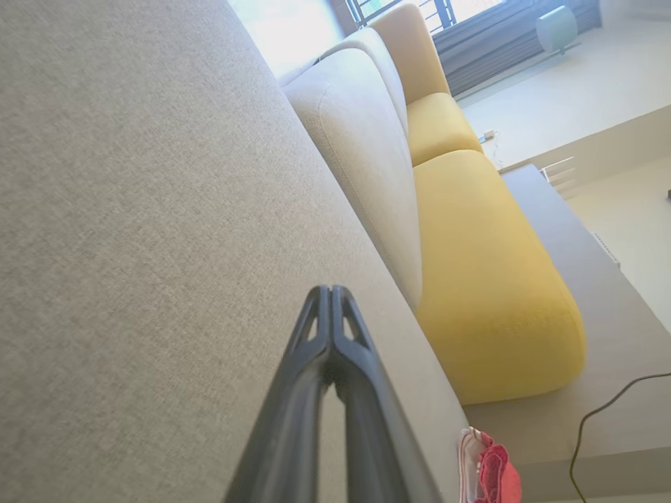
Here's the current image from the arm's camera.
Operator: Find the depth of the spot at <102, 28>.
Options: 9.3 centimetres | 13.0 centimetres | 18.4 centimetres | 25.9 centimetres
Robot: 18.4 centimetres
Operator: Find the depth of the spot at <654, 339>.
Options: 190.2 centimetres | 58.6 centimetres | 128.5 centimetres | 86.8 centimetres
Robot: 86.8 centimetres
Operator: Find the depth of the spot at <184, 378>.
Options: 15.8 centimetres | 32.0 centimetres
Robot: 15.8 centimetres
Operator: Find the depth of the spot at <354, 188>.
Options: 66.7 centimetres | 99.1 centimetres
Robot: 66.7 centimetres
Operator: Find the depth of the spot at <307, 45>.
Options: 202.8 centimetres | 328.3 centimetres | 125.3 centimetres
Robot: 202.8 centimetres
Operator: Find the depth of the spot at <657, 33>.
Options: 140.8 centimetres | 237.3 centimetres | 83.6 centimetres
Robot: 237.3 centimetres
